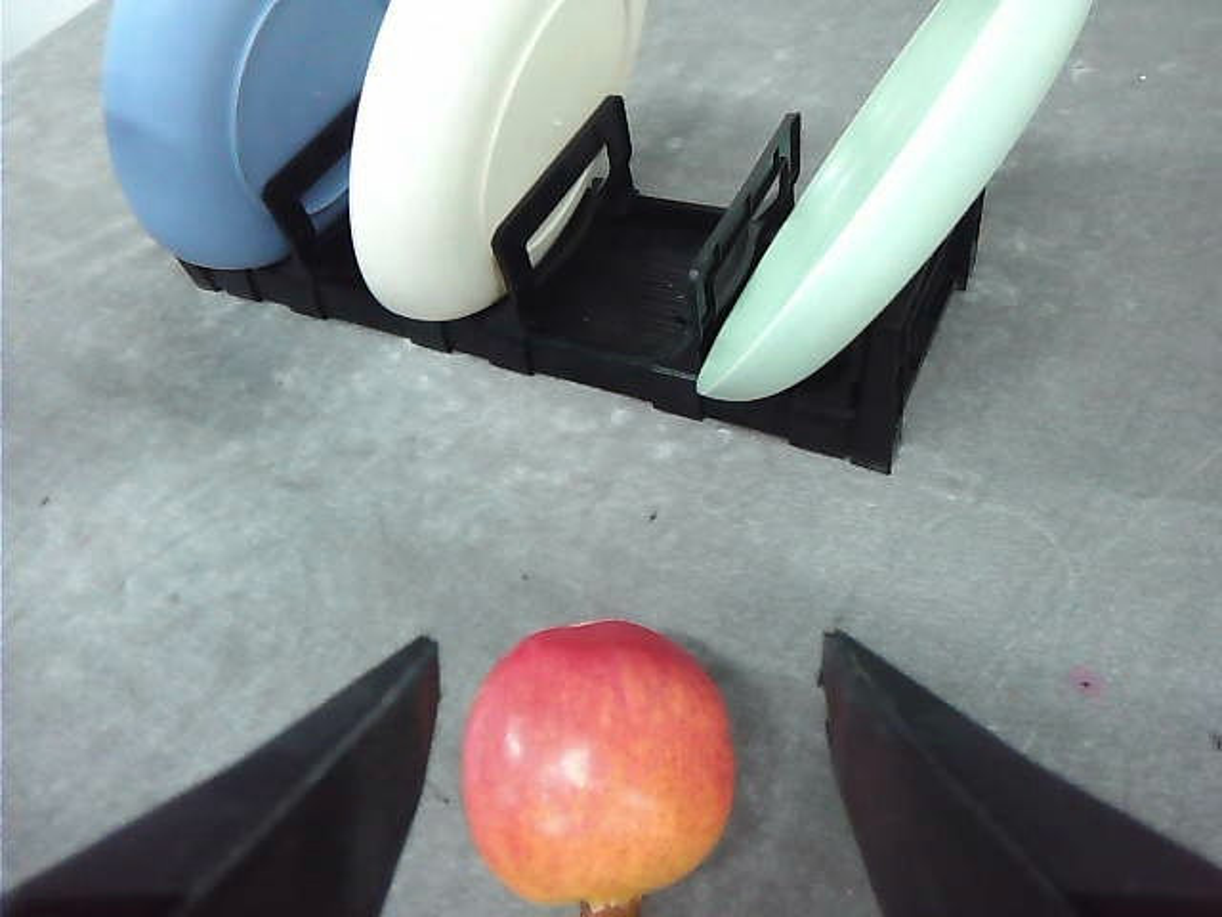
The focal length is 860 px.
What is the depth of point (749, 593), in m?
0.317
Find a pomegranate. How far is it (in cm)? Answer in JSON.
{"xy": [596, 759], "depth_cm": 21.8}
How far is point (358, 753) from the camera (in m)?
0.093
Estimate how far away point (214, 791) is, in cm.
8.2
